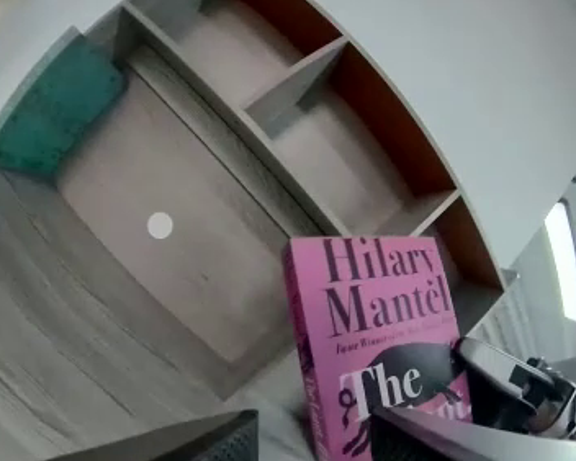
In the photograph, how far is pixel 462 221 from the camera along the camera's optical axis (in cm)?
41.5

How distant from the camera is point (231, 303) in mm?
473

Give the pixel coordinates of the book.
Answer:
[383,370]

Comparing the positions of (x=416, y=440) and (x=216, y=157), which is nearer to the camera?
(x=416, y=440)

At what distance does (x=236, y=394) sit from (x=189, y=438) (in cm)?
36.0

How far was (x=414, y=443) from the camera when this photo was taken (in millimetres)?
47

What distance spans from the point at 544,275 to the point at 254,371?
3099 millimetres

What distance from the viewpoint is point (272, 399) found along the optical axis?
0.466 m

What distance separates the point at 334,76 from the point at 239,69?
0.180m

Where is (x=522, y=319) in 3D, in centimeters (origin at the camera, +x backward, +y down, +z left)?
(-235.8, 103.3, -320.5)

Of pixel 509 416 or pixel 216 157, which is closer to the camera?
pixel 509 416

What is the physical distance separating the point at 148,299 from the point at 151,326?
70 mm

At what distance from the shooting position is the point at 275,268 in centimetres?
48.1

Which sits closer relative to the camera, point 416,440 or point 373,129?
point 416,440

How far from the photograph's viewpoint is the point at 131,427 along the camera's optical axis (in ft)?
0.628

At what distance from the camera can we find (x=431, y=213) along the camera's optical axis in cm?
37.6

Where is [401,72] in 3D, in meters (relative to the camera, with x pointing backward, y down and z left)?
(-0.507, -0.370, -0.241)

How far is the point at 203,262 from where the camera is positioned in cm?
46.7
